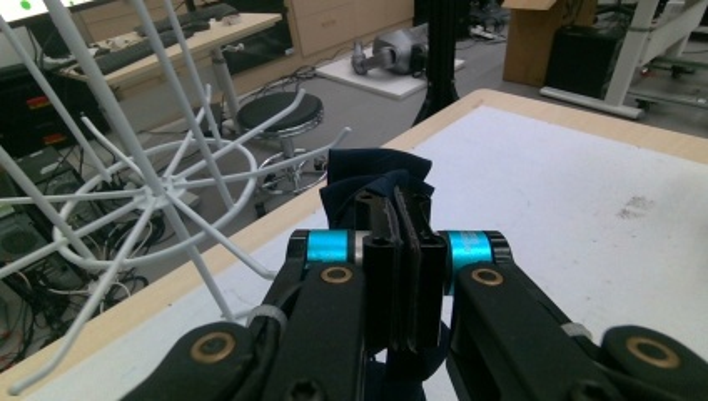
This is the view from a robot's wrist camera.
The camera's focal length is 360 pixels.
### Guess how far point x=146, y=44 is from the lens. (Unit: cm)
It's roughly 131.6 cm from the lens.

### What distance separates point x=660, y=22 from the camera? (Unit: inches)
I'd say 66.2 in.

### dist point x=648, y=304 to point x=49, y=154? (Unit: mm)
They're about 1847 mm apart.

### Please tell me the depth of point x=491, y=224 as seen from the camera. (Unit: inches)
Approximately 16.8 in.

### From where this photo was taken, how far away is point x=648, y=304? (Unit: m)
0.326 m, roughly.

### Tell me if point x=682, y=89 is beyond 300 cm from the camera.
No.

